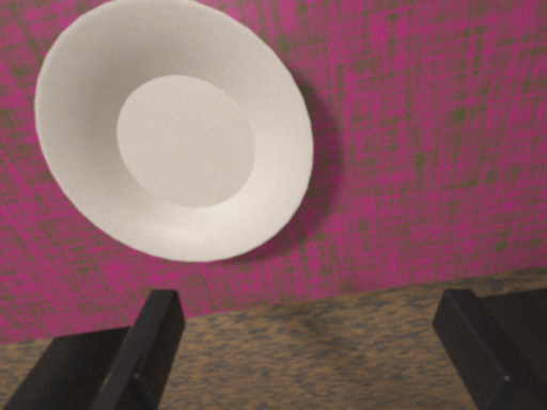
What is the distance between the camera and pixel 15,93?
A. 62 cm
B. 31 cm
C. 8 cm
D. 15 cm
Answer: D
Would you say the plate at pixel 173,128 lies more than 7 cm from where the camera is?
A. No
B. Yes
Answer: B
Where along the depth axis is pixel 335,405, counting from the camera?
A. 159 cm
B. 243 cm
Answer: A
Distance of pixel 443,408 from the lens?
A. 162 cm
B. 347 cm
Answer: A
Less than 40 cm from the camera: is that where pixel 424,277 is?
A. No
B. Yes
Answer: B
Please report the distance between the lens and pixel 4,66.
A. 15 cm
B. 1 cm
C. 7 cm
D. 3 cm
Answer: A
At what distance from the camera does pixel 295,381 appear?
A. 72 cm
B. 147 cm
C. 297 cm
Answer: B
